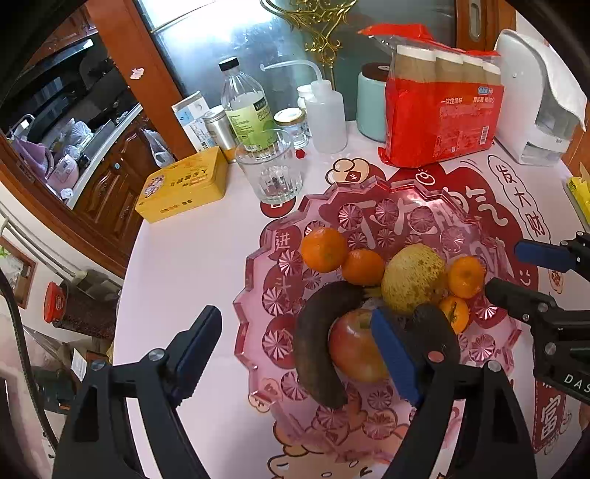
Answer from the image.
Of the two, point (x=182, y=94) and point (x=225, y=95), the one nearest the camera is point (x=225, y=95).
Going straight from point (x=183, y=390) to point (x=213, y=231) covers 30 centimetres.
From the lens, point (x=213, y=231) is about 34 centimetres away.
